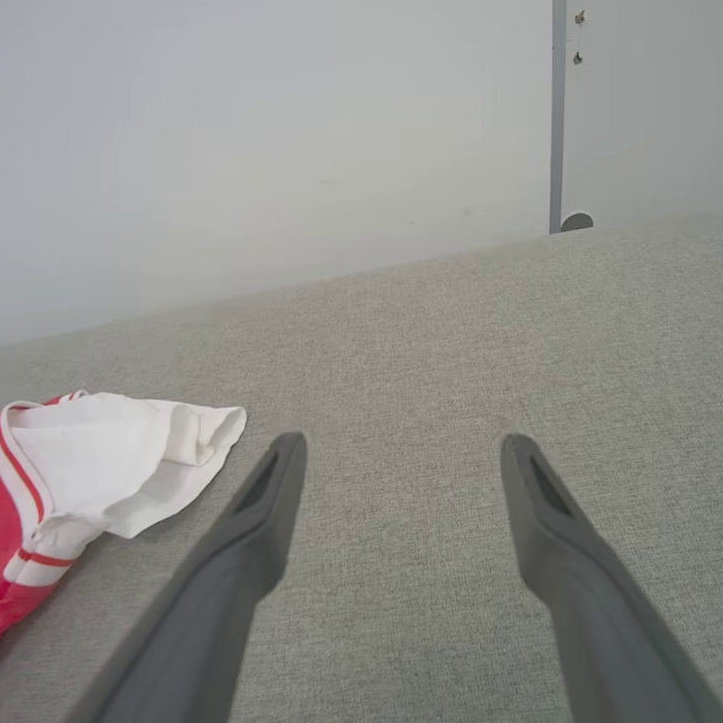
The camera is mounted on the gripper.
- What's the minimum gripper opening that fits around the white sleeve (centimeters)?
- 10.3 cm.
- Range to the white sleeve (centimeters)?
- 26.3 cm.
